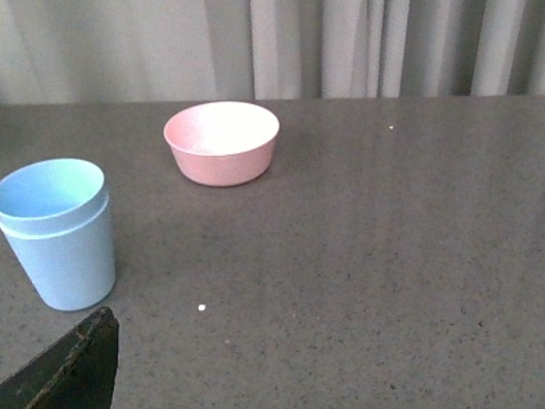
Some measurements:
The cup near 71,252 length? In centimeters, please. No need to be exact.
11
